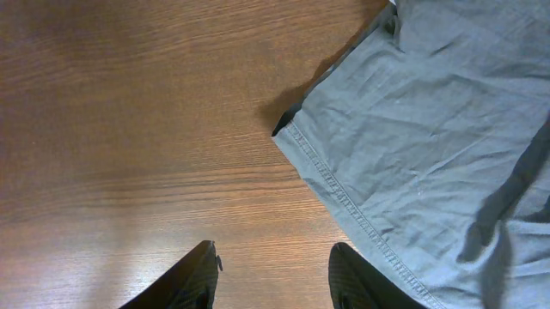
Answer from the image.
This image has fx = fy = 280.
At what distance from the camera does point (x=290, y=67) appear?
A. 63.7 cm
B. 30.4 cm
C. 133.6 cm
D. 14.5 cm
B
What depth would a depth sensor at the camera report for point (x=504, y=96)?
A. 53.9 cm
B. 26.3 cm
B
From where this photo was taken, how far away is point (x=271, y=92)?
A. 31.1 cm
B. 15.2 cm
A
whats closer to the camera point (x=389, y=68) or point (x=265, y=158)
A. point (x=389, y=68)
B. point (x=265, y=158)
A
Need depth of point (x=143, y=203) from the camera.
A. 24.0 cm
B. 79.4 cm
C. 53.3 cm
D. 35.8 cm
D
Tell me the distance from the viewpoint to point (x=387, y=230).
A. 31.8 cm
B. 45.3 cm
A
